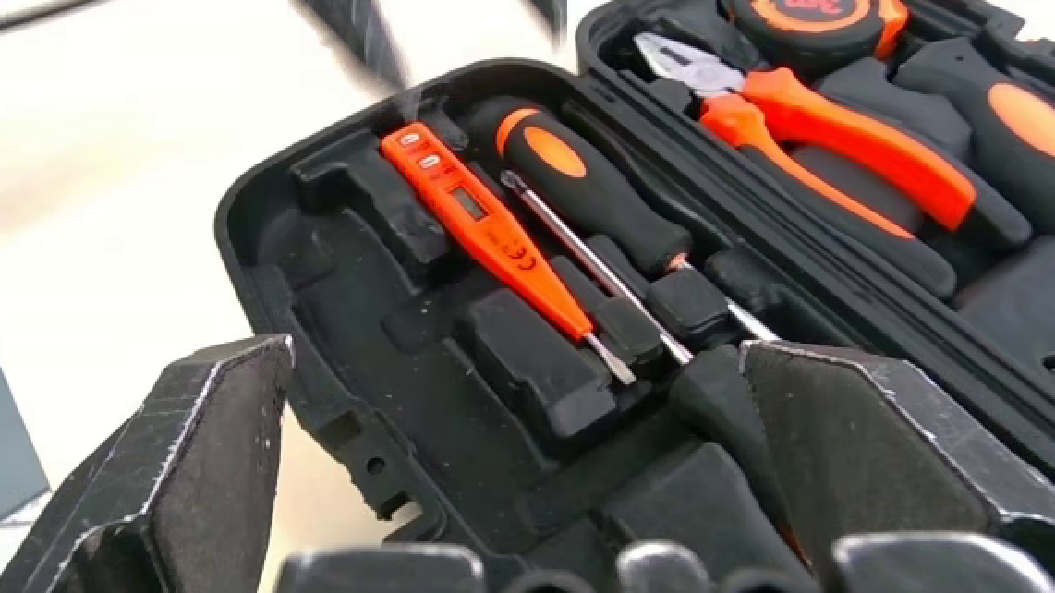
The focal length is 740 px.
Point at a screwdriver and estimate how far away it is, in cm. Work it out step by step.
Location: (464, 204)
Endpoints: (494, 273), (532, 240)
Apparent size = sqrt((532 - 494)^2 + (273 - 240)^2) = 50 px
Physical size ≈ 1.6 cm
Depth = focal length * physical size / apparent size = 740 * 1.6 / 50 = 23.7 cm
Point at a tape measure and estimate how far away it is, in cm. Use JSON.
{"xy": [813, 19], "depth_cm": 27.7}
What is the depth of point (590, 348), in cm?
20.7
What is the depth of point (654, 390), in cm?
20.5
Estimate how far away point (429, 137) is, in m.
0.253
